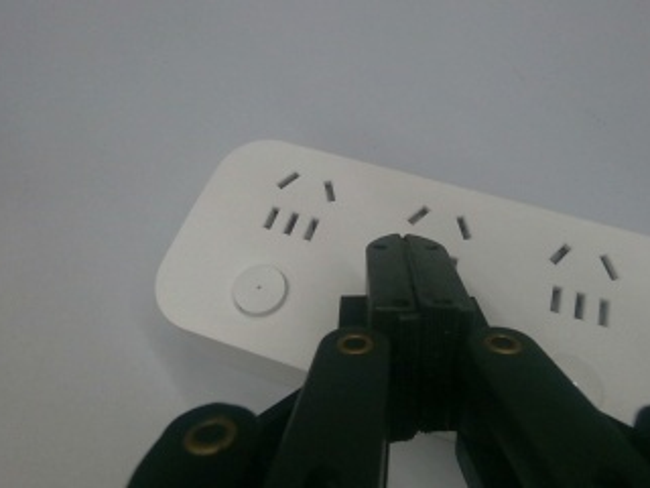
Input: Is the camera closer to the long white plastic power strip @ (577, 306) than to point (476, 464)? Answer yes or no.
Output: no
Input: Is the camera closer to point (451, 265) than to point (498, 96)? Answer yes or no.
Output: yes
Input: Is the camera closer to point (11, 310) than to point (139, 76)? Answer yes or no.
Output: yes
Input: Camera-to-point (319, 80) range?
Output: 20.3 cm
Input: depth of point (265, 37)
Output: 21.9 cm
